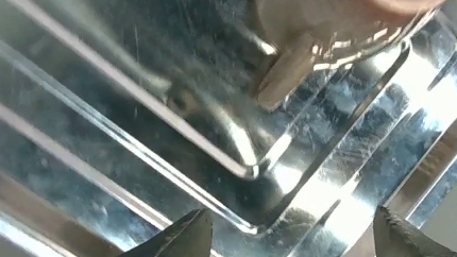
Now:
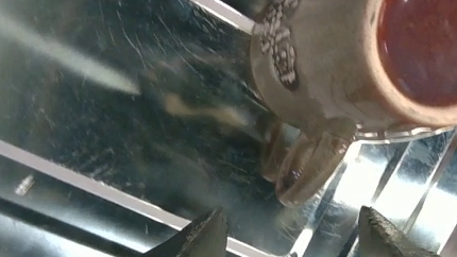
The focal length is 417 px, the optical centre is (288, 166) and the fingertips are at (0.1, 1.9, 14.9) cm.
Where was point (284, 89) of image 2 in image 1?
out of view
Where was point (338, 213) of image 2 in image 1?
[305, 142]
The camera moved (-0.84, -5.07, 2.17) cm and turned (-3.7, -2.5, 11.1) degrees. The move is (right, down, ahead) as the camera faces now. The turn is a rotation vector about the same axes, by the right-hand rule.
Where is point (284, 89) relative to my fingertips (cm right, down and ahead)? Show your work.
Same point in image 1: out of view, so can't triangulate
Estimated depth ≈ 13.2 cm
Right of the camera = (x − centre x) × depth ÷ focal length = (284 − 288) × 13.2 ÷ 417 = -0.1 cm
Down from the camera = (y − centre y) × depth ÷ focal length = (89 − 166) × 13.2 ÷ 417 = -2.4 cm
Offset = (right, down, depth) − fingertips = (-0.1, -2.4, 13.2) − (0.1, 1.9, 14.9) = (-0.2, -4.3, -1.7) cm
Would the fingertips close on that exact spot? no
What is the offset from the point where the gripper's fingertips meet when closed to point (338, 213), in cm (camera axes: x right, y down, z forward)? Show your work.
Same point in image 1: (305, 142)
Lens distortion: small
Corrected for the turn = (305, 142) rotated by (3.7, 2.5, -11.1) degrees = (316, 110)
Disparity in y = 110 − 213 = -103 px
Pixels from centre = 110 − 166 = -56 px
Depth = (focal length × move down − pixels from centre × move ahead) ÷ disparity = (417 × (-5.07) − (-56) × 2.17) ÷ (-103) = (-2114.19 − (-121.52)) ÷ (-103) = -1992.67 ÷ (-103) = 19.3 cm
Right of the camera = (x − centre x) × depth ÷ focal length = (338 − 288) × 19.3 ÷ 417 = 2.3 cm
Down from the camera = (y − centre y) × depth ÷ focal length = (213 − 166) × 19.3 ÷ 417 = 2.2 cm
Offset = (right, down, depth) − fingertips = (2.3, 2.2, 19.3) − (0.1, 1.9, 14.9) = (2.2, 0.3, 4.4) cm
Would the fingertips close on that exact spot? no
